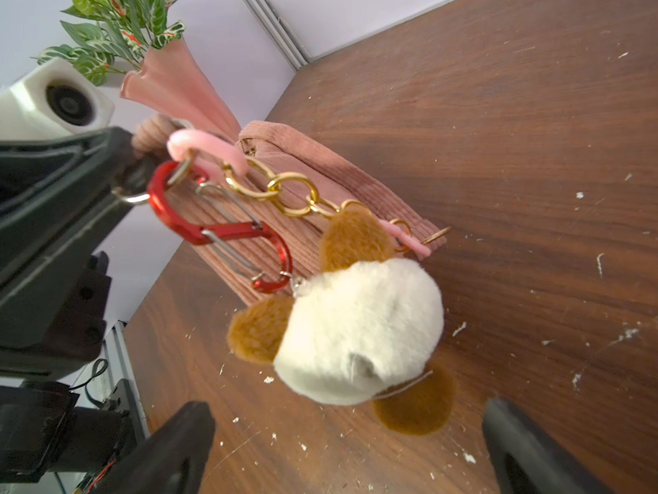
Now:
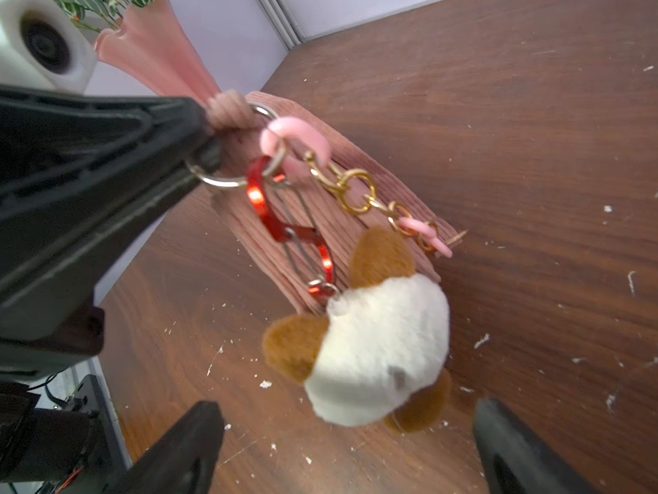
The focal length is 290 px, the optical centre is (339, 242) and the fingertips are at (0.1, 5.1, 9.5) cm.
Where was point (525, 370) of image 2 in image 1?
[498, 354]
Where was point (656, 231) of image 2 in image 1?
[624, 213]
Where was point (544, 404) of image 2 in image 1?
[514, 386]
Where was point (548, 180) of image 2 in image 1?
[525, 172]
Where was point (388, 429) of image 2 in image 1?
[372, 415]
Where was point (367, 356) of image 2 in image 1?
[325, 340]
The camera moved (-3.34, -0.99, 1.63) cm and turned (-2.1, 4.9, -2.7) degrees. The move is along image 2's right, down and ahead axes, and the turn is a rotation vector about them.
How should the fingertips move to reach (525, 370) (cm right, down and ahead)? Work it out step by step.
Same point in image 1: (498, 354)
Lens distortion: small
Corrected for the turn = (498, 354) rotated by (2.1, -4.9, 2.7) degrees = (460, 344)
Disparity in x = 460 − 525 = -65 px
Pixels from centre = 460 − 339 = 121 px
Depth = (focal length × move right − pixels from centre × move ahead) ÷ disparity = (290 × (-3.34) − 121 × 1.63) ÷ (-65) = (-968.6 − 197.23) ÷ (-65) = -1165.83 ÷ (-65) = 17.9 cm
Right of the camera ≈ 11.4 cm
Down from the camera ≈ 7.4 cm
Offset = (right, down, depth) − fingertips = (11.4, 7.4, 17.9) − (0.1, 5.1, 9.5) = (11.3, 2.3, 8.4) cm
Is that point where the fingertips would close? no
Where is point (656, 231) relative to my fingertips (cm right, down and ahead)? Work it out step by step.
Same point in image 1: (624, 213)
Lens distortion: small
Corrected for the turn = (624, 213) rotated by (2.1, -4.9, 2.7) degrees = (581, 217)
Disparity in x = 581 − 656 = -75 px
Pixels from centre = 581 − 339 = 242 px
Depth = (focal length × move right − pixels from centre × move ahead) ÷ disparity = (290 × (-3.34) − 242 × 1.63) ÷ (-75) = (-968.6 − 394.46) ÷ (-75) = -1363.06 ÷ (-75) = 18.2 cm
Right of the camera = (x − centre x) × depth ÷ focal length = (656 − 339) × 18.2 ÷ 290 = 19.9 cm
Down from the camera = (y − centre y) × depth ÷ focal length = (231 − 242) × 18.2 ÷ 290 = -0.7 cm
Offset = (right, down, depth) − fingertips = (19.9, -0.7, 18.2) − (0.1, 5.1, 9.5) = (19.8, -5.8, 8.7) cm
Is that point where the fingertips would close? no
